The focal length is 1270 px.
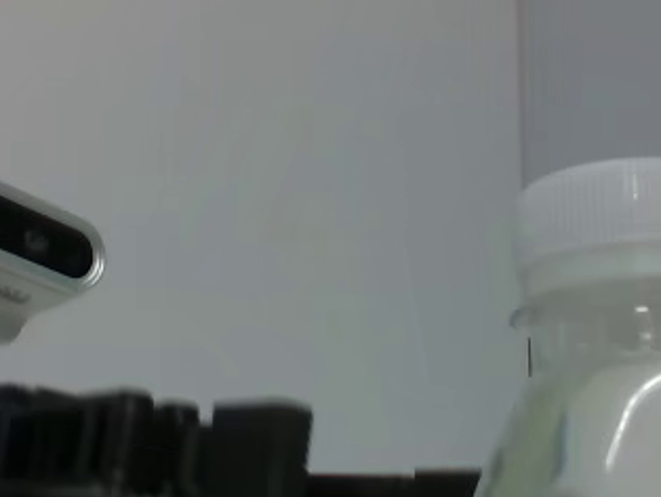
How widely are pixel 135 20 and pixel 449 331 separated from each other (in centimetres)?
27.6

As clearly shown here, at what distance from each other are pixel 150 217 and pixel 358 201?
0.431 feet

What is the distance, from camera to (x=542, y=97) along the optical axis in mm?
799

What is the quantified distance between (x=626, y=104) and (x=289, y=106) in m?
0.198

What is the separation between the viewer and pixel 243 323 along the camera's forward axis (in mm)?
778

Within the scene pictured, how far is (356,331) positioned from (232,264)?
0.093 meters

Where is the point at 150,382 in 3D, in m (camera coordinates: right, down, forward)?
(-0.108, 0.080, 0.761)

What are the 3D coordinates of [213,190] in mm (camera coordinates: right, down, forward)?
(-70, -34, 764)

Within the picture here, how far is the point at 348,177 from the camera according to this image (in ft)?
2.600

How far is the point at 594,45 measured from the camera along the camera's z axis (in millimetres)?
737

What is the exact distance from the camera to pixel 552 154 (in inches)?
31.19

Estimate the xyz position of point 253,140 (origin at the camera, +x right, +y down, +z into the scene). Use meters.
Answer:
(-0.046, -0.065, 0.770)

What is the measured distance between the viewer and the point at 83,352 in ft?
2.450

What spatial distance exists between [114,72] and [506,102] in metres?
0.250

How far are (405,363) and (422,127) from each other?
15.0cm

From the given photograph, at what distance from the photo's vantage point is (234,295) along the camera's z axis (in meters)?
0.774

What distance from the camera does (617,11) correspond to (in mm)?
713

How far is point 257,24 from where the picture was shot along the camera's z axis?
765 millimetres
